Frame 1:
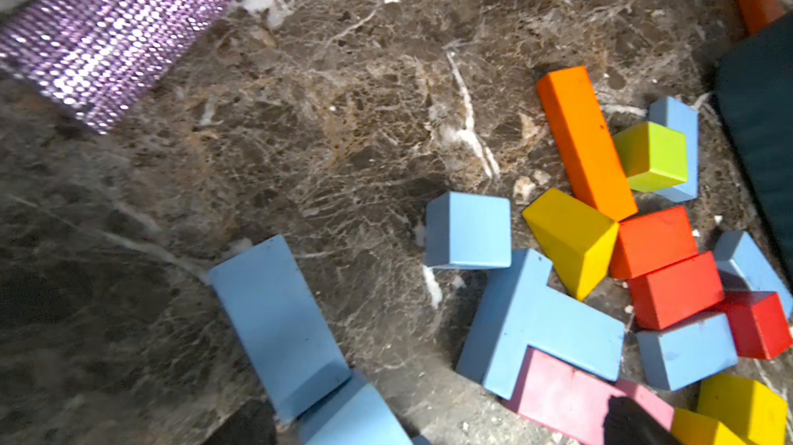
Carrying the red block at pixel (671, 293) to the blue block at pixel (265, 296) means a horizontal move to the left in the frame.
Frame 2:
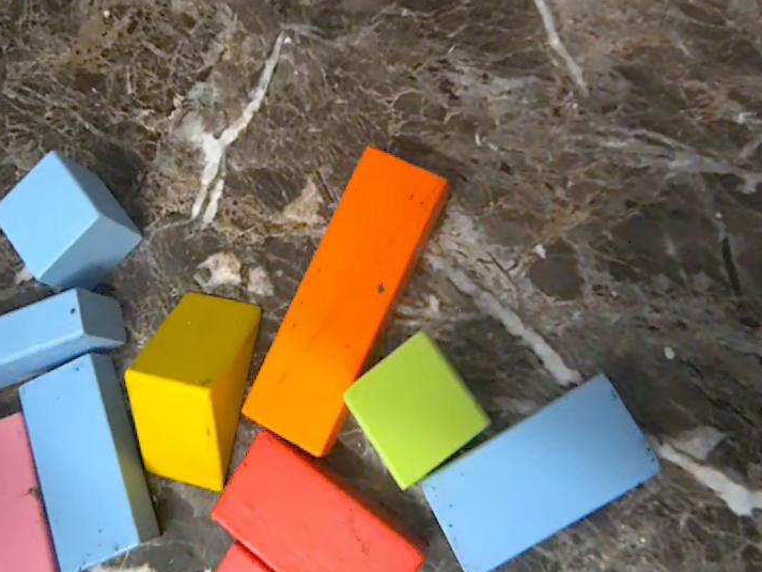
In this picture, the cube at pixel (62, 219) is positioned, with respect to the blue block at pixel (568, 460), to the left.
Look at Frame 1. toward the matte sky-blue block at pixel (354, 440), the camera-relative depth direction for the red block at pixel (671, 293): closer
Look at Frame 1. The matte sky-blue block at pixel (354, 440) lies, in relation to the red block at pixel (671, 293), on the left side of it in the image.
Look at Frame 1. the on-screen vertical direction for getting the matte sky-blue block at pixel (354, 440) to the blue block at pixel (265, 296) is up
